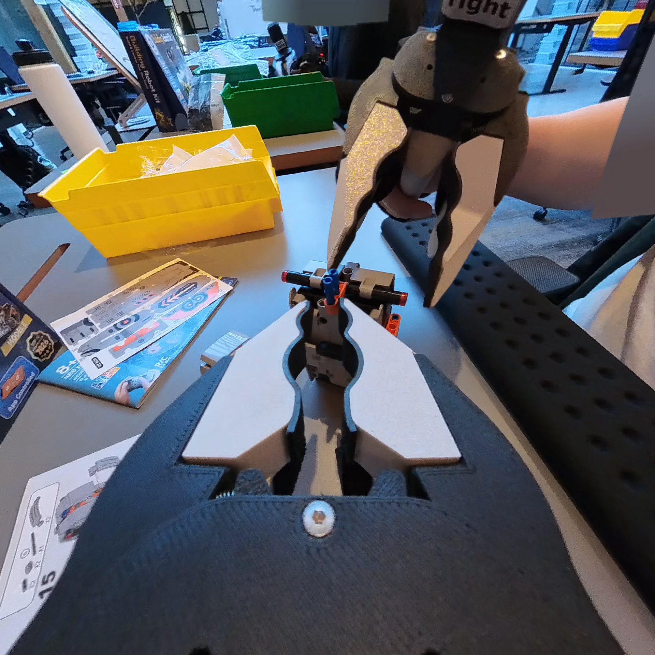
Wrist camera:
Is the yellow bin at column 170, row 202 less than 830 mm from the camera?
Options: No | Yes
Yes

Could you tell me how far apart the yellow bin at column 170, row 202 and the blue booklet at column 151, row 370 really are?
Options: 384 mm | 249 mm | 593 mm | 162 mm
249 mm

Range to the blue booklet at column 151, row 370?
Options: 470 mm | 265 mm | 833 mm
265 mm

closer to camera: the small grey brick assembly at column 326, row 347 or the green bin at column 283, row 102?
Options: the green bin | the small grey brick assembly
the small grey brick assembly

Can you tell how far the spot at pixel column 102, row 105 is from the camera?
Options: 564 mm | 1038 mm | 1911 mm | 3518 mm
3518 mm

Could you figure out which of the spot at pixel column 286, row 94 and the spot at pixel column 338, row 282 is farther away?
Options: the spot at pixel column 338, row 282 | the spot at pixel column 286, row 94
the spot at pixel column 286, row 94

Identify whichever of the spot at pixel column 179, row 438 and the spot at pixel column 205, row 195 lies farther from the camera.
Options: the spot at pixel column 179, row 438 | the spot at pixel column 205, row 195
the spot at pixel column 205, row 195

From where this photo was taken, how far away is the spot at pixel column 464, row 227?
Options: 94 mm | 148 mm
148 mm

